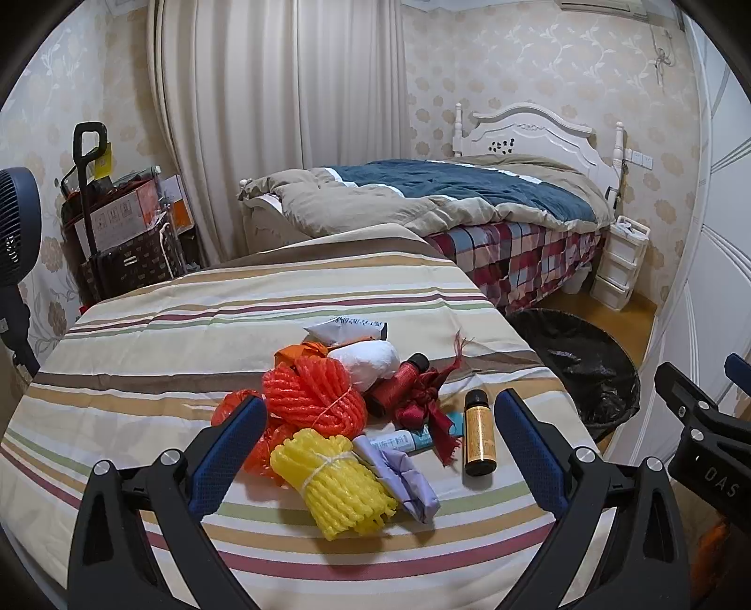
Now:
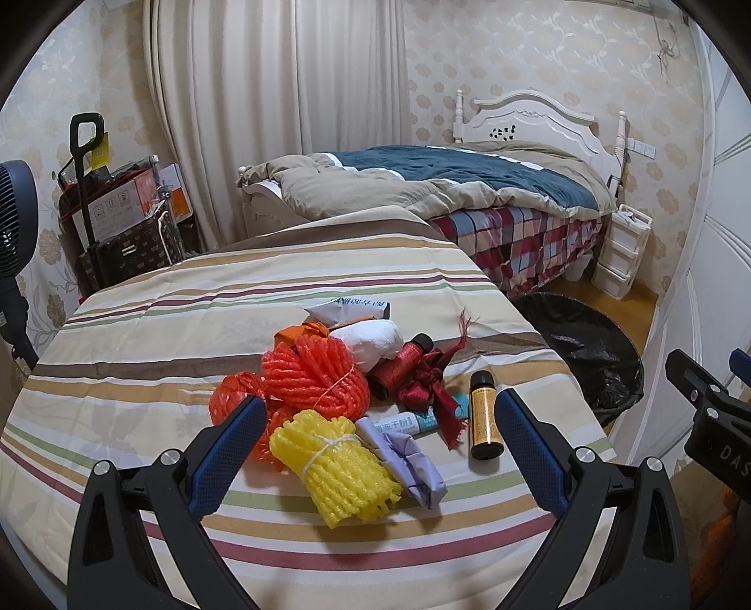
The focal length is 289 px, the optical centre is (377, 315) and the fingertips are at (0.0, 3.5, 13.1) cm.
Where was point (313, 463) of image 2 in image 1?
[312, 479]
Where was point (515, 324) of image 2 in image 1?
[510, 342]
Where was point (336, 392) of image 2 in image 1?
[334, 411]
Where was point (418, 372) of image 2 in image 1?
[414, 392]
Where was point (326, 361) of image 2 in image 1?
[325, 382]
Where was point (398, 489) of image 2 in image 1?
[393, 504]
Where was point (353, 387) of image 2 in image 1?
[351, 407]
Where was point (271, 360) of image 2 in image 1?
[271, 379]
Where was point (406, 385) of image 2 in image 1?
[402, 403]
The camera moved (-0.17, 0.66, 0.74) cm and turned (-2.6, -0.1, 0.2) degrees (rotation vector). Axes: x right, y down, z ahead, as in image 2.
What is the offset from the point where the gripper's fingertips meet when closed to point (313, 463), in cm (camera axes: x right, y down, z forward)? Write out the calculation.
Same point in image 1: (312, 479)
Lens distortion: too large to triangulate
Depth ≈ 13.5 cm
Right of the camera ≈ -3.4 cm
Down from the camera ≈ 7.8 cm
From the fingertips = (right, down, depth) − fingertips = (-3.4, 7.8, 13.5) − (0.0, 3.5, 13.1) = (-3.4, 4.3, 0.4) cm
If I closed now, would that point be between the fingertips? no
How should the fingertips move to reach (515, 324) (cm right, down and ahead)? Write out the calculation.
Same point in image 1: (510, 342)
Lens distortion: small
Corrected for the turn = (510, 342) rotated by (2.6, 0.1, -0.2) degrees = (510, 328)
Disparity in x = 510 − 515 = -5 px, too small to triangulate
Depth ≈ 28.2 cm
Right of the camera ≈ 14.6 cm
Down from the camera ≈ 0.9 cm
From the fingertips = (right, down, depth) − fingertips = (14.6, 0.9, 28.2) − (0.0, 3.5, 13.1) = (14.6, -2.6, 15.1) cm
If I closed now, would that point be between the fingertips? no
